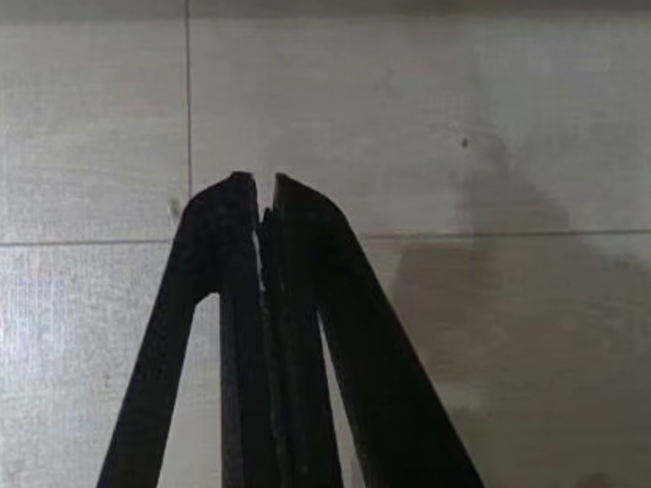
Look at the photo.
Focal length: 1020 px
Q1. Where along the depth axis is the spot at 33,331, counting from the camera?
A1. 55.8 centimeters

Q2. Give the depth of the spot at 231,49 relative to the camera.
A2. 57.4 centimeters

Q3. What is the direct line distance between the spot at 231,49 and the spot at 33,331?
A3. 19.4 centimeters

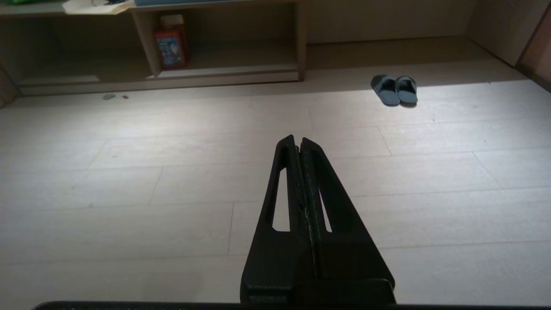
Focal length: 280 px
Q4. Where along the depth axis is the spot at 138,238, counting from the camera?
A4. 84.9 centimeters

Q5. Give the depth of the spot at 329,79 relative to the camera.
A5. 155.1 centimeters

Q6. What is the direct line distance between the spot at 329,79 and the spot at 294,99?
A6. 28.4 centimeters

